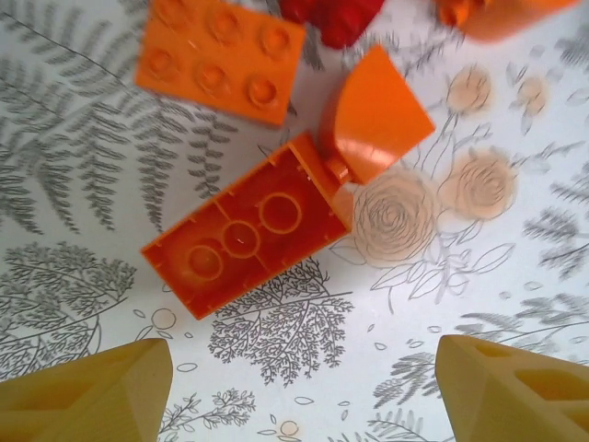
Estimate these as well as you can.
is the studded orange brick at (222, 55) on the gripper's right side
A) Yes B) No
B
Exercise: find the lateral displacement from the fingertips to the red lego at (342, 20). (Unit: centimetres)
Right: 1.2 centimetres.
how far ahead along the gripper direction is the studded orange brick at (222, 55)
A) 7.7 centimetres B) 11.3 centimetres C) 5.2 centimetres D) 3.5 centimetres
C
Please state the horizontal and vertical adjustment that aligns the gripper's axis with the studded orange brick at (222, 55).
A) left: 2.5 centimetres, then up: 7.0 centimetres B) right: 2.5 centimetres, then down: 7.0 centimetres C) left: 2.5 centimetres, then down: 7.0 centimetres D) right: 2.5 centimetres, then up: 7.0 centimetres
A
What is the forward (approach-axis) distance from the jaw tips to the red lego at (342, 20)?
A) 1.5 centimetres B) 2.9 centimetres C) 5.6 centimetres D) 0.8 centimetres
C
